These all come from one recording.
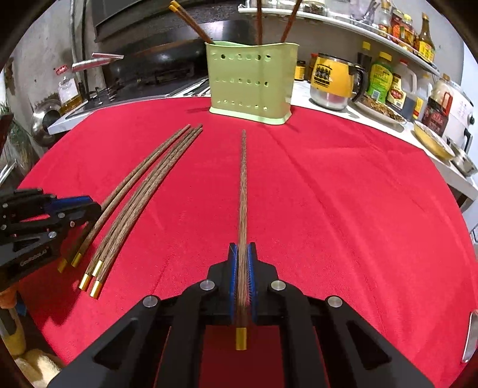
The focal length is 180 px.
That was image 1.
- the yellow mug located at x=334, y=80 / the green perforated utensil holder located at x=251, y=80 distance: 21.4 centimeters
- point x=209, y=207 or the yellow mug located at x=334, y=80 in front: point x=209, y=207
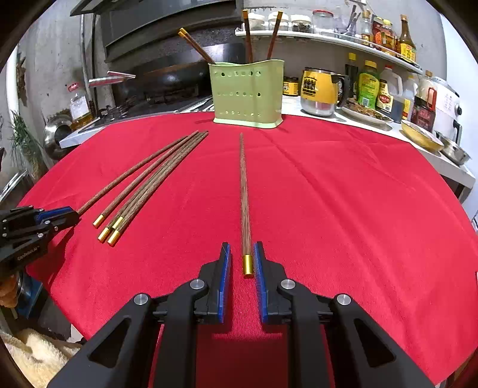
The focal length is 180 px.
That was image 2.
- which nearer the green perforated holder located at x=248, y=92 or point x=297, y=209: point x=297, y=209
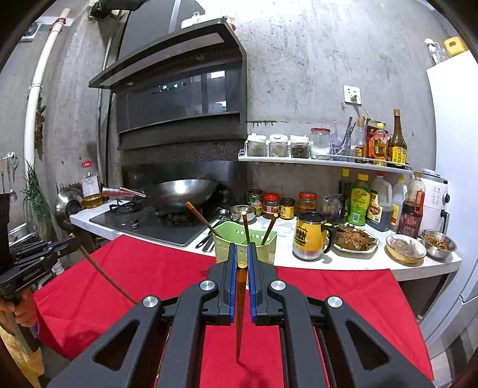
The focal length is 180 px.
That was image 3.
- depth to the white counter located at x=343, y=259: 50.5 centimeters
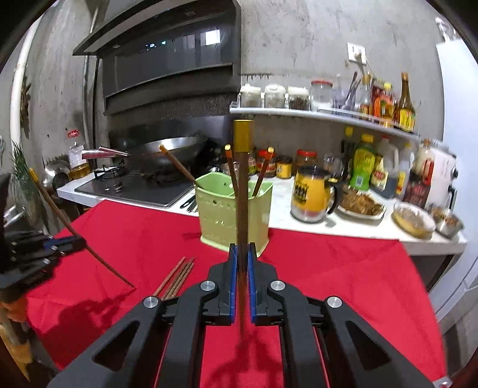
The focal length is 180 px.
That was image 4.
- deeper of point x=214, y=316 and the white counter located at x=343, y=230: the white counter located at x=343, y=230
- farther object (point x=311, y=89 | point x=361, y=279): point x=311, y=89
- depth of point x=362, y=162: 63.0 centimeters
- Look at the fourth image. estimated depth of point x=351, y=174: 69.0 centimeters
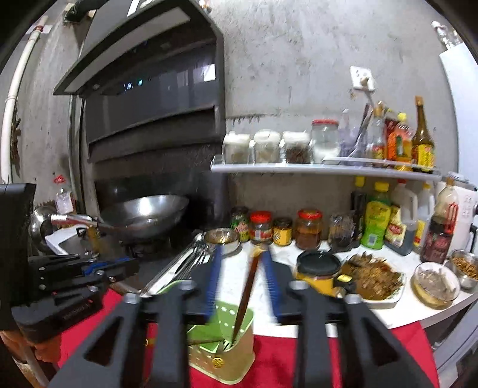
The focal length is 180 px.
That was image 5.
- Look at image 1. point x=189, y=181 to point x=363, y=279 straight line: 18.5 centimeters
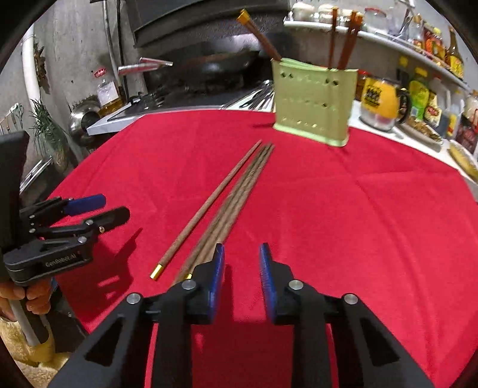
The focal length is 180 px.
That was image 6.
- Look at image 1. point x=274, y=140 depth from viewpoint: 23.6 centimeters
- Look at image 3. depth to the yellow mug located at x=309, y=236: 49.1 centimeters
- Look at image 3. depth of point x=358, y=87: 61.7 centimeters
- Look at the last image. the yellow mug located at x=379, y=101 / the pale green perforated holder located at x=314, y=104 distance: 21.1 centimeters
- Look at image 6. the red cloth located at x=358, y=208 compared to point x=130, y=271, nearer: point x=130, y=271
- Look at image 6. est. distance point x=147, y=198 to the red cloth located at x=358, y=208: 26.1 centimeters
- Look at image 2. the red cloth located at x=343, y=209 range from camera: 16.2 centimeters
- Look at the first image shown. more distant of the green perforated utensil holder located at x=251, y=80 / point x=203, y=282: the green perforated utensil holder located at x=251, y=80
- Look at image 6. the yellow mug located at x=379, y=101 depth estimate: 27.7 centimeters
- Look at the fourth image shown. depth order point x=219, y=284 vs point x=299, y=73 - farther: point x=299, y=73
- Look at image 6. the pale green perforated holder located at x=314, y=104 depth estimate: 24.8 centimeters
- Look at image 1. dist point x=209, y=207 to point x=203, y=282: 9.1 centimeters
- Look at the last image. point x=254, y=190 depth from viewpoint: 21.3 centimeters
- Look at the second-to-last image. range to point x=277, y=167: 49.4 centimeters
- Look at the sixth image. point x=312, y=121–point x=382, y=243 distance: 22.1 centimeters
